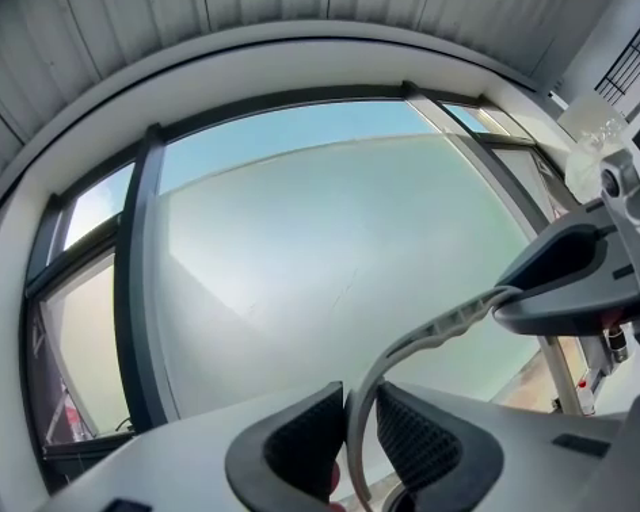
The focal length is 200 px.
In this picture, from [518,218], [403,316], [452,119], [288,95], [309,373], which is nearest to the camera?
[309,373]

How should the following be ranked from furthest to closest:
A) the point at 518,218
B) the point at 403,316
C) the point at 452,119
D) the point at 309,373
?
the point at 452,119
the point at 518,218
the point at 403,316
the point at 309,373

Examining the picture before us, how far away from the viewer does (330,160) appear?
0.885 metres

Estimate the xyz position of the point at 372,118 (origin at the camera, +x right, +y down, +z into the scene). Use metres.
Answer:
(0.286, -0.843, 1.117)

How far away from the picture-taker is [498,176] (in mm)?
794

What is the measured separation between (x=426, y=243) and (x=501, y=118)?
1.750 meters

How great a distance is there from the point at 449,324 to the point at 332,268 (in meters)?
0.549

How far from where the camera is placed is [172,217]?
772 mm

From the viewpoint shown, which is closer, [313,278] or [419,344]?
[419,344]

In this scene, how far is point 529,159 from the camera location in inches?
40.42

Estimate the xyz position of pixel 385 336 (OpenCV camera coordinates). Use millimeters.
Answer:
(188, 234, 543)

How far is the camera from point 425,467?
0.157ft

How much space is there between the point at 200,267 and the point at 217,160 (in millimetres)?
577

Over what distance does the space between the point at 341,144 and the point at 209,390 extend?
1.103 meters

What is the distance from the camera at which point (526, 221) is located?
696mm

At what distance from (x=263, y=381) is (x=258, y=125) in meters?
1.237

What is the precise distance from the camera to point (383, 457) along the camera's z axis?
385mm

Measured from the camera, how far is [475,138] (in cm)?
86.9

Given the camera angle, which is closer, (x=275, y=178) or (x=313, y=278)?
(x=313, y=278)

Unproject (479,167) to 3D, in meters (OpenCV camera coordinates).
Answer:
(0.836, -0.515, 0.884)

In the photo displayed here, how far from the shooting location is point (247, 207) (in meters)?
0.771

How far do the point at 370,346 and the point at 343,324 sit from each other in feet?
0.331
